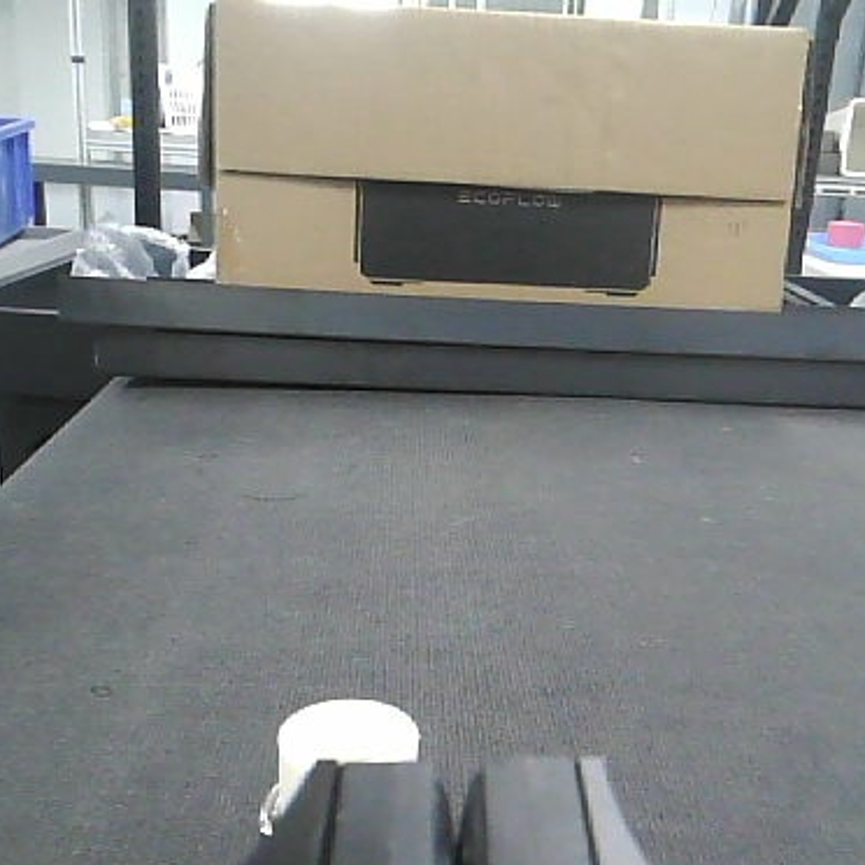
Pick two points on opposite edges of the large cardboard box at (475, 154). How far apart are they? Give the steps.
Real span ≈ 44.5 cm
Edge pixels: (214, 141), (790, 170)
Apparent span = √((790 − 214)² + (170 − 141)²) = 577 px
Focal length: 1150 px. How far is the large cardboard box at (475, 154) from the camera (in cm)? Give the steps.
Distance = focal length × real span ÷ apparent span = 1150 × 44.5 ÷ 577 = 88.7 cm
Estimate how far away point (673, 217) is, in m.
0.914
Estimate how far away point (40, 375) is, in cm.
100.4
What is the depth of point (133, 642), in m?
0.507
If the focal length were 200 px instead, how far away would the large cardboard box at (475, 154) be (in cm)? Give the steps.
Distance = focal length × real span ÷ apparent span = 200 × 44.5 ÷ 577 = 15.4 cm
